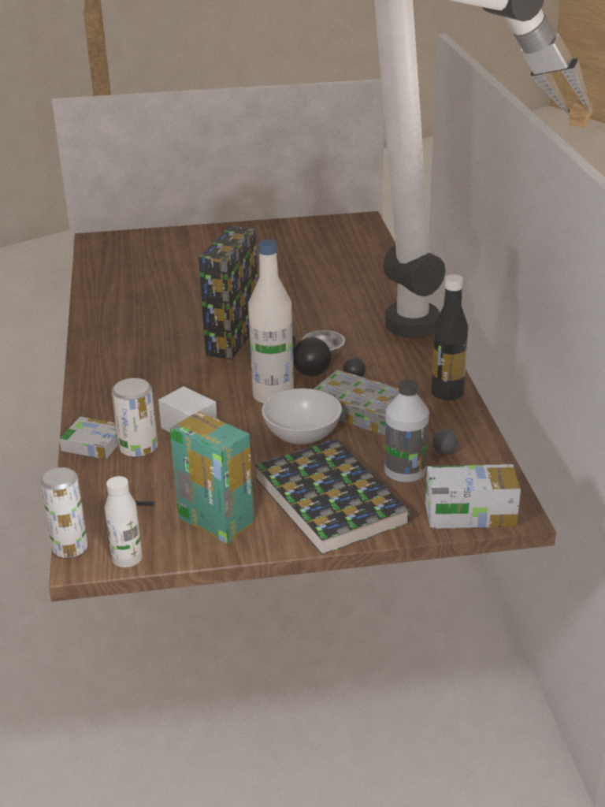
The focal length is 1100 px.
Seen from the camera, the spot at pixel (343, 576) lies at a depth of 2.60 metres.
Measured from the camera, the bottle located at (406, 434) is 1.75 metres away.
Depth comparison of the book located at (332, 496) and the ball located at (354, 366): the farther is the ball.
Of the bowl located at (302, 414) and the spot at pixel (379, 120), nearest the camera position is the bowl located at (302, 414).
